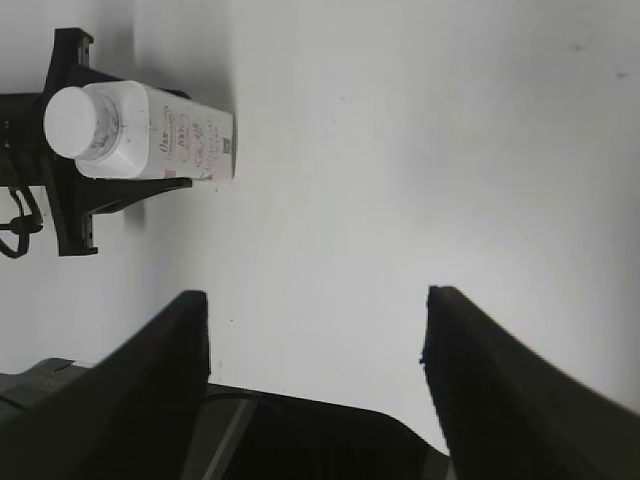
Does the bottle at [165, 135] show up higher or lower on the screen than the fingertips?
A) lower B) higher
B) higher
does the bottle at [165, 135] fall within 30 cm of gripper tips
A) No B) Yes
B) Yes
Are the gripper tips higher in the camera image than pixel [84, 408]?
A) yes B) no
A) yes
